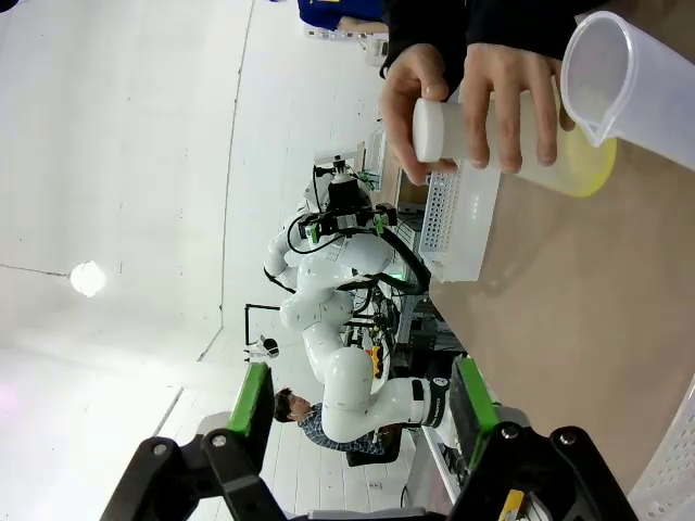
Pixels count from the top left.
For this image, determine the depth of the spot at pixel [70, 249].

About 3.88 m.

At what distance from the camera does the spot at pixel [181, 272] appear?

I'd say 4.19 m.

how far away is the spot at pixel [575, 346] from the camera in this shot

Around 0.41 m.

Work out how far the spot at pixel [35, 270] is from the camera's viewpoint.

The depth is 3.81 m.

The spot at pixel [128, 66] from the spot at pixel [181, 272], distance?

Around 2.44 m, point to point.

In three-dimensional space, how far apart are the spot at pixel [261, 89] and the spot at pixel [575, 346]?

Around 4.01 m, point to point.

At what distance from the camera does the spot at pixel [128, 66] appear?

The spot at pixel [128, 66] sits about 3.42 m away.

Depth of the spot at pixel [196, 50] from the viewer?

Maybe 3.48 m.

